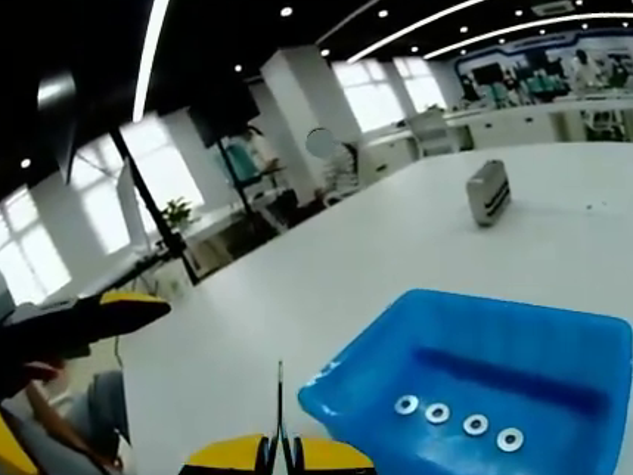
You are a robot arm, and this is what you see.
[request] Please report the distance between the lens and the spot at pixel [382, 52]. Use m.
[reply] 5.365 metres
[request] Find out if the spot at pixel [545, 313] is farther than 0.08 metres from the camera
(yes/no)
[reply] Yes
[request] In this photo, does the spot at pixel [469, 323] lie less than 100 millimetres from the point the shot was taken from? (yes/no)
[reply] No
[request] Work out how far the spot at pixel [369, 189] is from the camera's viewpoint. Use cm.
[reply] 93.8 centimetres
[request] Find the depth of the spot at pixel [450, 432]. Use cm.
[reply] 14.6 centimetres
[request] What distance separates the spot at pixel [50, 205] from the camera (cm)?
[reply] 307.4 centimetres
